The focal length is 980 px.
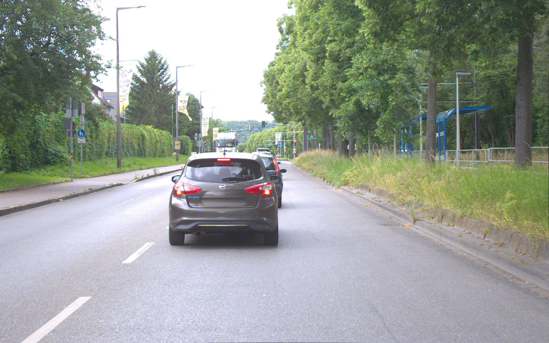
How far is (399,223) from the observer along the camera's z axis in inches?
859

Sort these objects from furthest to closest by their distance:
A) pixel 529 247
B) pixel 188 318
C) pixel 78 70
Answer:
pixel 78 70 → pixel 529 247 → pixel 188 318

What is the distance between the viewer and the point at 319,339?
8125 mm

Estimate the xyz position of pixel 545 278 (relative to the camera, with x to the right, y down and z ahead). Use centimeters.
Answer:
(316, 127, 1138)

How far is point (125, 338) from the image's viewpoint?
8.21 metres

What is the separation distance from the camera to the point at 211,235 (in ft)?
50.1

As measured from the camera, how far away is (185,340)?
26.3 feet

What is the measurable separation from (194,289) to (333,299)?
5.61 feet

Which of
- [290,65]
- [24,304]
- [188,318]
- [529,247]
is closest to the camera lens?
[188,318]

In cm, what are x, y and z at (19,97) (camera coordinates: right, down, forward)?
(-956, -264, 3699)

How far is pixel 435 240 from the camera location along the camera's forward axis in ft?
58.4

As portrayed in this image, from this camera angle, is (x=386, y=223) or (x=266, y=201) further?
(x=386, y=223)

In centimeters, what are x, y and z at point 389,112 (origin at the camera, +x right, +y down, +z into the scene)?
(563, -267, 4738)

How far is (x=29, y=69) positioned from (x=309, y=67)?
23.9 metres

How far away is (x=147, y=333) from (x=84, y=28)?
3352cm

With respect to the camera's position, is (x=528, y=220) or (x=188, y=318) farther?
(x=528, y=220)

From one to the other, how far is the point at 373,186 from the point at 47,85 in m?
14.0

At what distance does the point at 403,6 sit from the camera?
26623mm

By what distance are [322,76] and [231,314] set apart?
159 feet

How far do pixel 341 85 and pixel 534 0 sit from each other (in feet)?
105

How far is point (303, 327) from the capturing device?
868 cm

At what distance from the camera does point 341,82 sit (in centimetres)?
5416

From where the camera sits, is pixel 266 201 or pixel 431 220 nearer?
pixel 266 201
